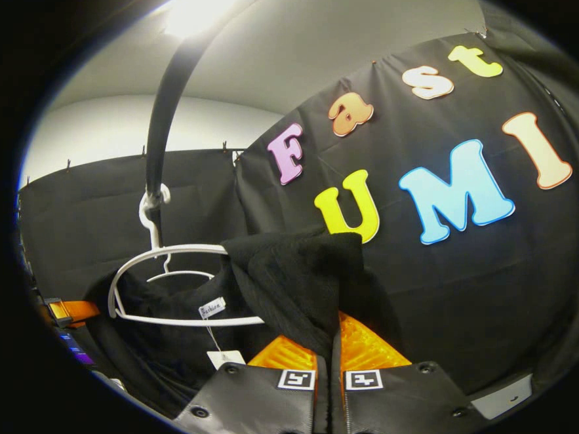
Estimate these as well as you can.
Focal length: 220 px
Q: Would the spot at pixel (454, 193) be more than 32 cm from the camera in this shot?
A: Yes
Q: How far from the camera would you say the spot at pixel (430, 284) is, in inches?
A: 22.1 in
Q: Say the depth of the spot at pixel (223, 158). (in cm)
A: 143.8 cm
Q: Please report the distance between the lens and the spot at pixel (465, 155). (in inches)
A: 18.9 in
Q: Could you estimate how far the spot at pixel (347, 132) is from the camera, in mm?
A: 887 mm
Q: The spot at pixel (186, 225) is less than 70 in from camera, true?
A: Yes
